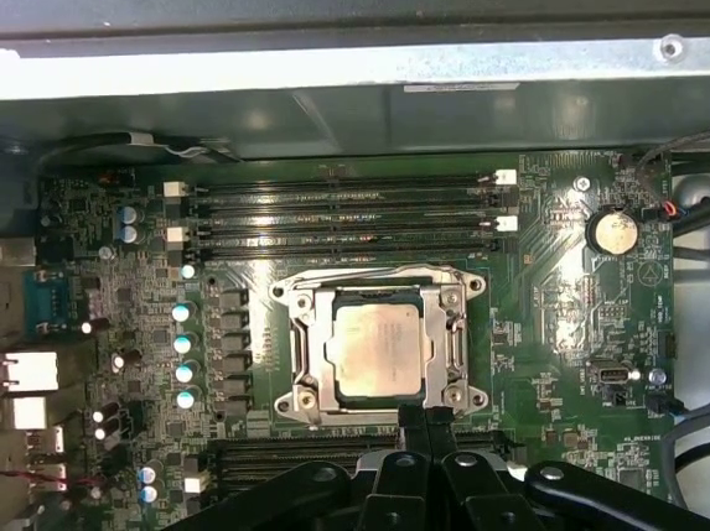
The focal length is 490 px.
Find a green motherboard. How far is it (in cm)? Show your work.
Pixel: (164, 259)
Endpoints: (98, 349), (671, 325)
Span in pixels = sqrt((671 - 98)^2 + (349 - 325)^2) = 574 px
True span: about 27.8 cm
Depth = focal length * true span / span in pixels = 490 * 27.8 / 574 = 23.7 cm
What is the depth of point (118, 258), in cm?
23.5
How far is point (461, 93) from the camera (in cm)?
13.7
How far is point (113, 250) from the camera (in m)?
0.234
